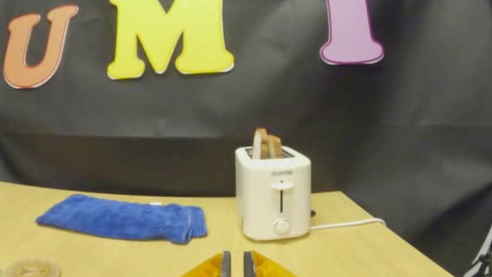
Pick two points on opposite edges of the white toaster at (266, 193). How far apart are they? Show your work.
Real size ≈ 13.0 cm
Edges: (236, 194), (309, 192)
Size in the image = √((309 − 236)² + (194 − 192)²) = 73 px
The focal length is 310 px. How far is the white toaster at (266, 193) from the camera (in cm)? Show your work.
Distance = focal length × real size ÷ size in the image = 310 × 13.0 ÷ 73 = 55.2 cm
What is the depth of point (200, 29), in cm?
74.7
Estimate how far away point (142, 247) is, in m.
0.51
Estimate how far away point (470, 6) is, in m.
0.53
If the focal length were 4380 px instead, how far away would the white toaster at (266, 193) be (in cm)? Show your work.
Distance = focal length × real size ÷ size in the image = 4380 × 13.0 ÷ 73 = 780.0 cm
